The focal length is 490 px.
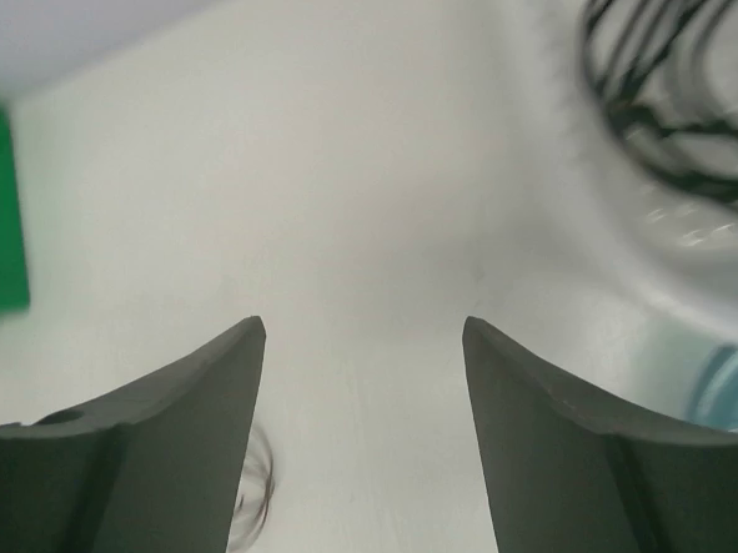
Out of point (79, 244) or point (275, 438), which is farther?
point (79, 244)

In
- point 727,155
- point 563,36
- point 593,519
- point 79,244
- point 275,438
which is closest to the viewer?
point 593,519

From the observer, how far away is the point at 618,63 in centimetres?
34.0

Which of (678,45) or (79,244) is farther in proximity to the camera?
(79,244)

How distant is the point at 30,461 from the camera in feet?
0.154

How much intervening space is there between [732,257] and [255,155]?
0.383 m

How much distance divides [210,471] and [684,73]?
381 millimetres

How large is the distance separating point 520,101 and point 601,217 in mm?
109

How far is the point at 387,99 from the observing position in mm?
411

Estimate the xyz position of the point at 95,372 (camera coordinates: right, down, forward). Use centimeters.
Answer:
(-28.4, 10.0, 50.0)

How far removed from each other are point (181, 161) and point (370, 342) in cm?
26.5

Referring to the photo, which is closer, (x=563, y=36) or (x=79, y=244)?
(x=563, y=36)

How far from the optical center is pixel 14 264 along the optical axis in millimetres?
526

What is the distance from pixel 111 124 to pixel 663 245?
53.4cm

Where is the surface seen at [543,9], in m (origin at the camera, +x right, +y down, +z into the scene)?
(0.132, -0.201, 0.359)

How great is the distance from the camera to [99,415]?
0.240ft

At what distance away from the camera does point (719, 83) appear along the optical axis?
0.319 metres

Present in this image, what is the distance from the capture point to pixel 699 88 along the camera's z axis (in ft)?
1.058

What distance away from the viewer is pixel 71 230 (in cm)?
52.6

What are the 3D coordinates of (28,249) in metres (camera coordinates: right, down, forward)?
(-0.389, -0.032, 0.546)

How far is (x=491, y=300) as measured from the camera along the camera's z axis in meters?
0.369

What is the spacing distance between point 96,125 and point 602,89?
19.69 inches

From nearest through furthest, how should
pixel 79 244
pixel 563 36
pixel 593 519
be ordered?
pixel 593 519, pixel 563 36, pixel 79 244
